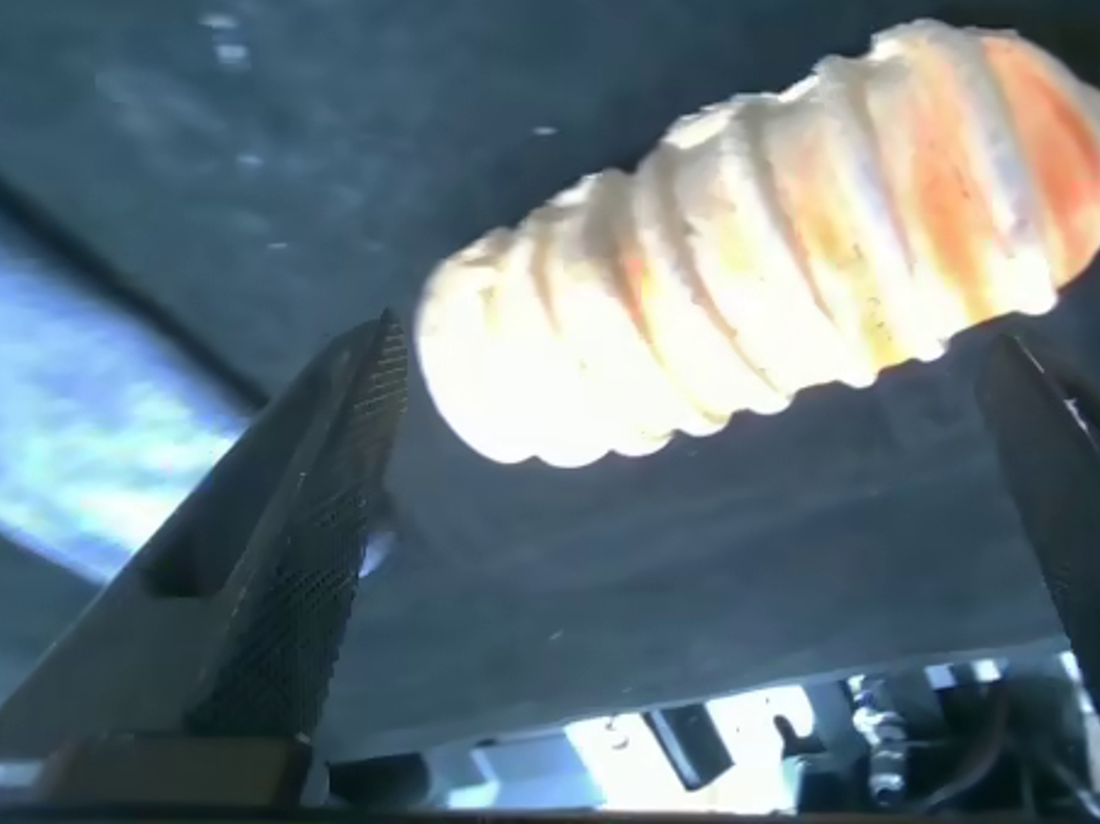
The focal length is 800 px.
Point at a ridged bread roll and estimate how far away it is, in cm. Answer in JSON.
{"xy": [854, 213], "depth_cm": 13.2}
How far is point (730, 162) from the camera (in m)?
0.14
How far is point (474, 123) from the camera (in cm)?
15.9
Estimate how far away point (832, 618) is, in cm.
30.4
